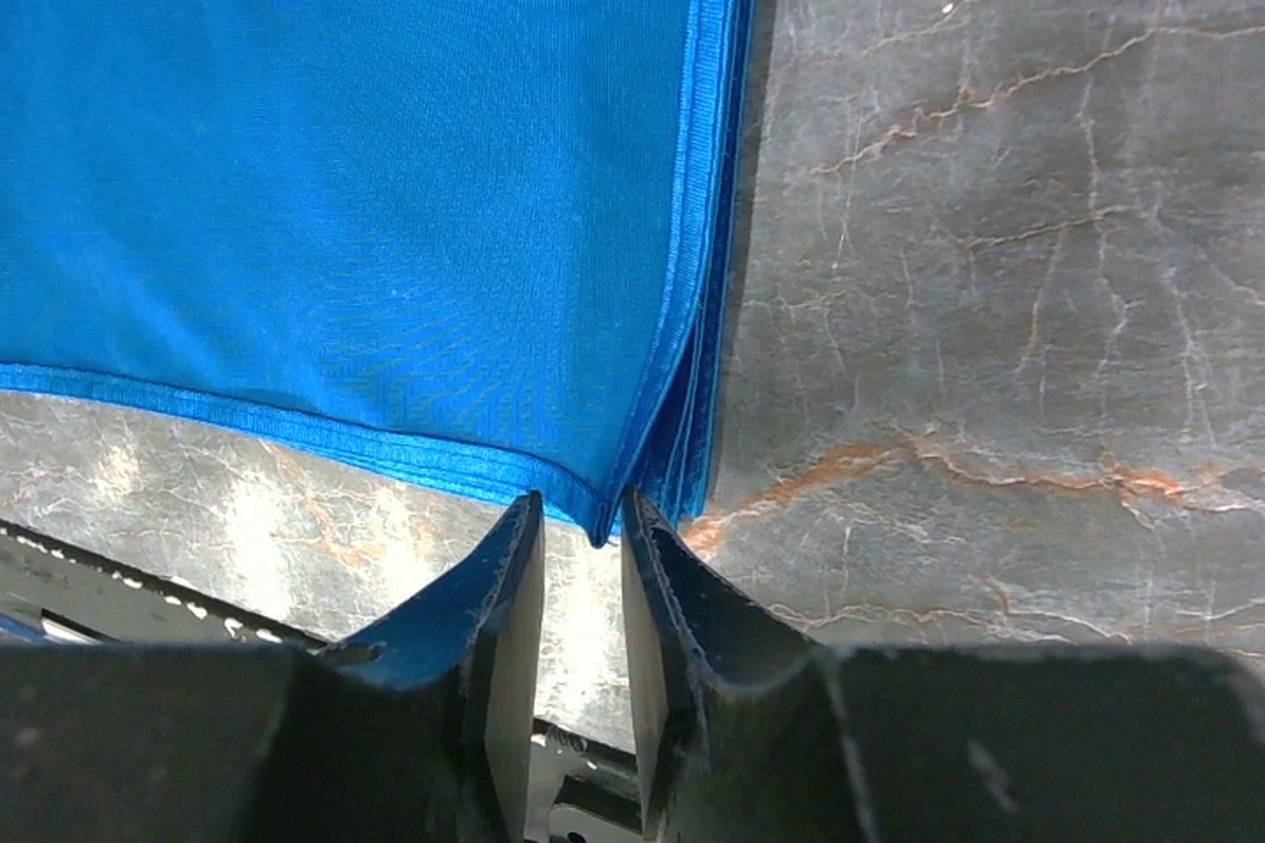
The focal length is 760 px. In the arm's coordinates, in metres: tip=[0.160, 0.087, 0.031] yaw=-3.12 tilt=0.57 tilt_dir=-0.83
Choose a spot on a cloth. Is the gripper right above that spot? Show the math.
Cloth: pixel (317, 223)
Going straight down, the gripper lands at: (619, 461)
Offset right in the image: about -0.077 m
Offset up in the image: about 0.045 m
Image right, in the arm's axes = (cos(yaw), sin(yaw)) = (cos(-3.12), sin(-3.12)) = (-1.000, -0.022)
Image up, in the arm's axes = (-sin(yaw), cos(yaw)) = (0.022, -1.000)
Move = offset right * image right + offset up * image up = -0.077 * (-1.000, -0.022) + 0.045 * (0.022, -1.000) = (0.078, -0.043) m
Goal = tip + move = (0.160, 0.087) + (0.078, -0.043) = (0.238, 0.044) m
Distance to move = sqrt(0.078^2 + (-0.043)^2) = 0.089 m
Lined up (within 0.02 m)? 0.089 >= 0.02, so no
